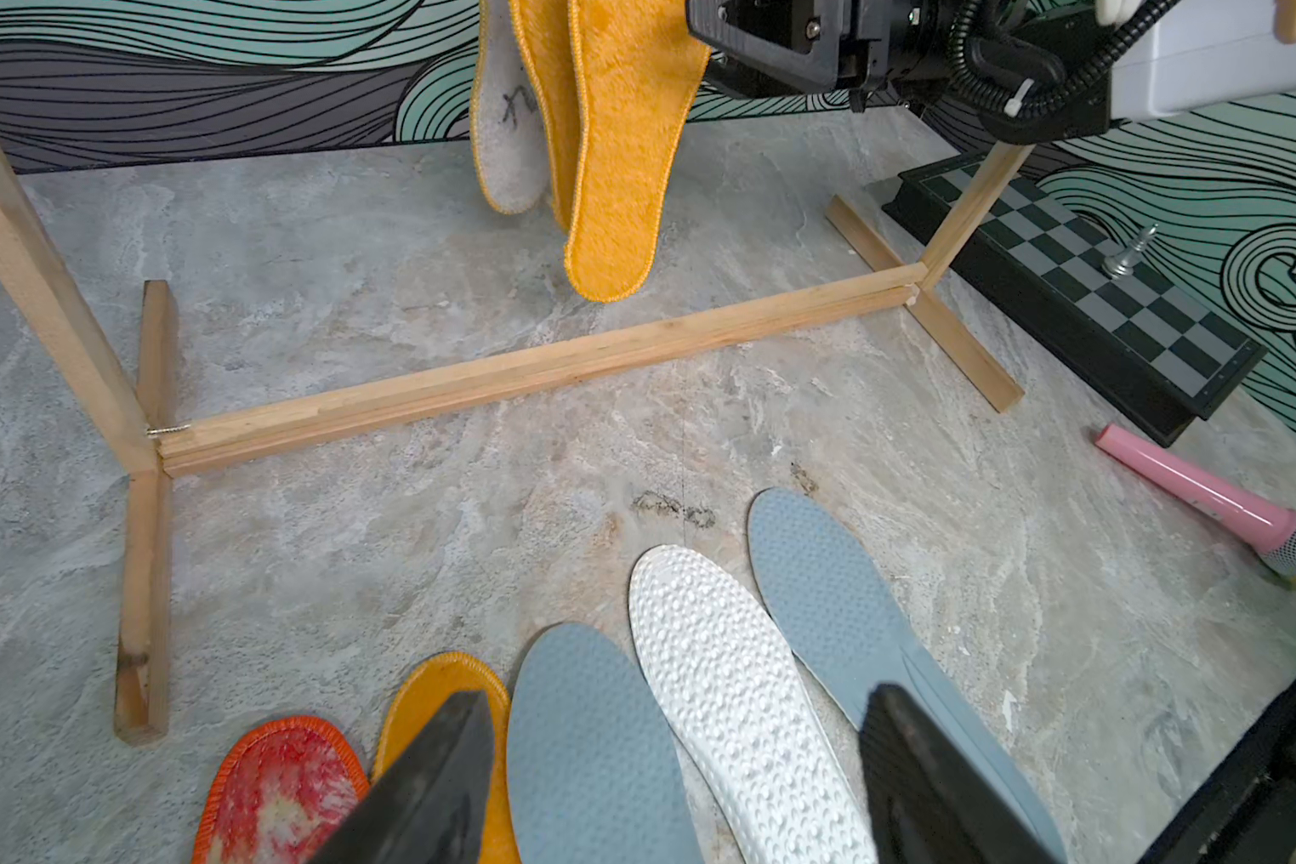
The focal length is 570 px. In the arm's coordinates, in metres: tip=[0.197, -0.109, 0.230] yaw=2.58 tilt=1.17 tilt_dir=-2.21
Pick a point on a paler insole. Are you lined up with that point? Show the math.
Paler insole: at (595, 782)
Spot straight below the gripper: (586, 826)
Gap right in the picture ≈ 0.004 m
Gap up in the picture ≈ 0.017 m
Picture right, in the arm's axes = (cos(yaw), sin(yaw)) = (cos(2.58), sin(2.58)) = (-0.846, 0.533)
Picture up, in the arm's axes = (-sin(yaw), cos(yaw)) = (-0.533, -0.846)
Move = gap right × picture right + gap up × picture up = 0.004 × (-0.846, 0.533) + 0.017 × (-0.533, -0.846) = (-0.012, -0.012) m
New position = tip + move = (0.197, -0.109) + (-0.012, -0.012) = (0.185, -0.121) m
Distance to move = √((-0.012)² + (-0.012)²) = 0.017 m
Lined up (within 0.02 m)? 0.017 < 0.02, so yes
